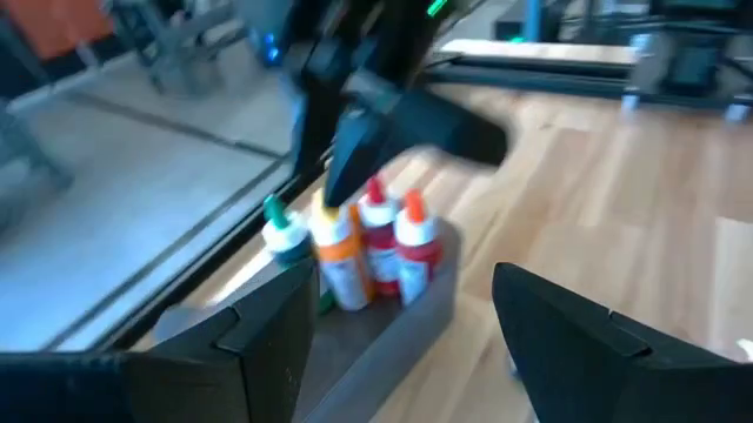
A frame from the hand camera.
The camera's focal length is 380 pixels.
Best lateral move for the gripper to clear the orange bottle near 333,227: right.
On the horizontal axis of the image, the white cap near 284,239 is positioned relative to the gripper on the left.
